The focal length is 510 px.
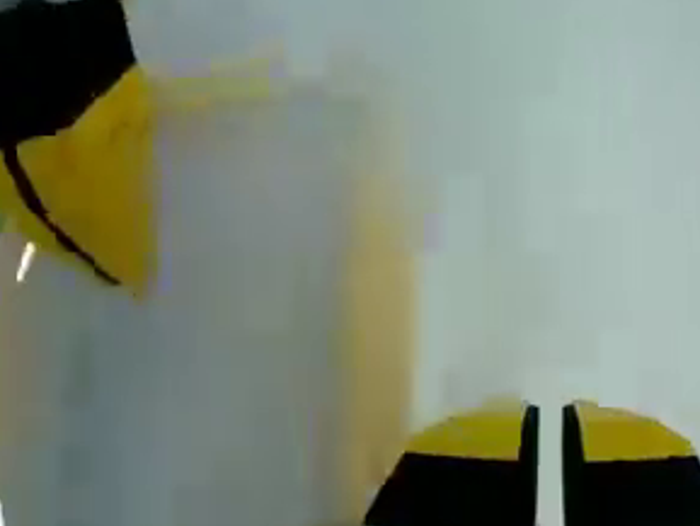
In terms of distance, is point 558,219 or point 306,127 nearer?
point 558,219

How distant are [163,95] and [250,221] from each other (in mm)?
128

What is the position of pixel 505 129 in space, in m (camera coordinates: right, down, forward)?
(0.073, -0.064, 0.229)

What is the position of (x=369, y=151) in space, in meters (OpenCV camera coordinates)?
(0.008, -0.052, 0.240)

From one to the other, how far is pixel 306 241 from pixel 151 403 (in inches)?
3.94

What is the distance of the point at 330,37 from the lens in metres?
0.291

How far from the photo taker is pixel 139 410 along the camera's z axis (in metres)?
0.201

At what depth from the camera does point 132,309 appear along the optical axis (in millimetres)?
226

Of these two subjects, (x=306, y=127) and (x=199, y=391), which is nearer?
(x=199, y=391)

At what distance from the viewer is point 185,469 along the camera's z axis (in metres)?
0.185

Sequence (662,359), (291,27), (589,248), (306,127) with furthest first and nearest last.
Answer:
(291,27) > (306,127) > (589,248) > (662,359)

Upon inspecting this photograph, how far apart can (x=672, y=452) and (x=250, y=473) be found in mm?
148

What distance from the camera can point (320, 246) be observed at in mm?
219

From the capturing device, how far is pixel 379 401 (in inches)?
7.18

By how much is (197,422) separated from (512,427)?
140 mm

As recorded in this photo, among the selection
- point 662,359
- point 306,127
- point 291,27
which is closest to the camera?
point 662,359

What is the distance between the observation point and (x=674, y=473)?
0.069m

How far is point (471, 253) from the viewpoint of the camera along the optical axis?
0.202 m

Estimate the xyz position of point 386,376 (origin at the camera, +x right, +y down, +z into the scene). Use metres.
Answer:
(0.012, 0.042, 0.186)

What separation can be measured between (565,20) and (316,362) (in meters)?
0.240

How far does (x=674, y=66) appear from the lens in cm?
22.8

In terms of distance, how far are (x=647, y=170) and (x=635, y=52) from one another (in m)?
0.092

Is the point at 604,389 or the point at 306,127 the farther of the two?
the point at 306,127
